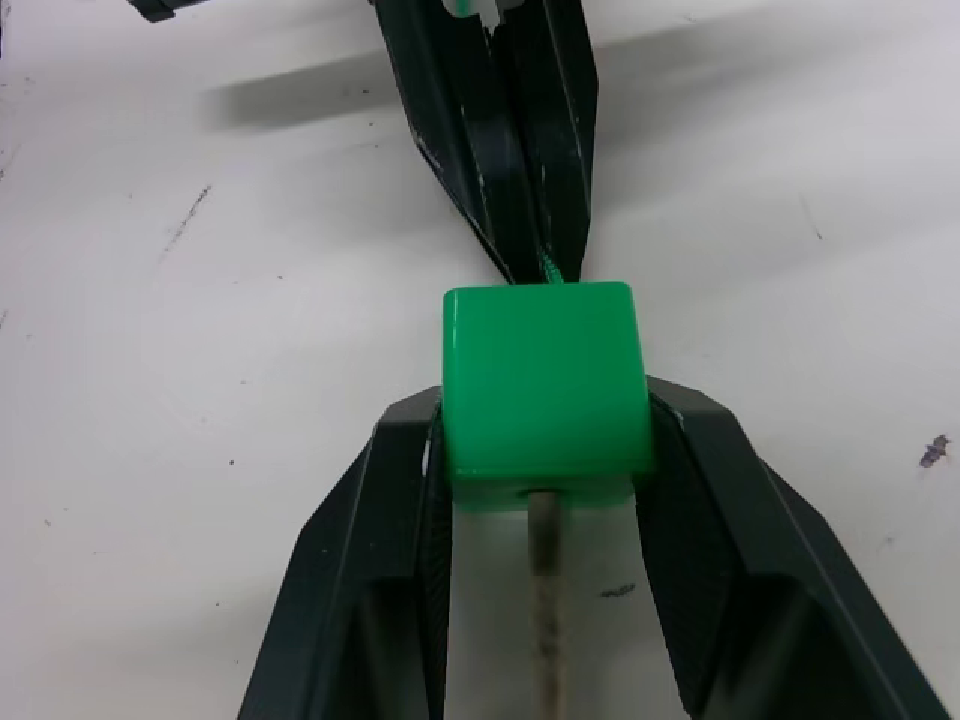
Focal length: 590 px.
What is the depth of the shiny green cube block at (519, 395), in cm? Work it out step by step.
Real span ≈ 2.7 cm
Opposite edges: (442, 398), (646, 391)
Span in the image = √((646 - 442)² + (398 - 391)²) = 204 px
Distance from the camera = focal length · real span / span in the image = 590 · 2.7 / 204 = 7.8 cm
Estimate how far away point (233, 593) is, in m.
0.095
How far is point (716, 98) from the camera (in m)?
0.132
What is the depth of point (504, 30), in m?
0.099
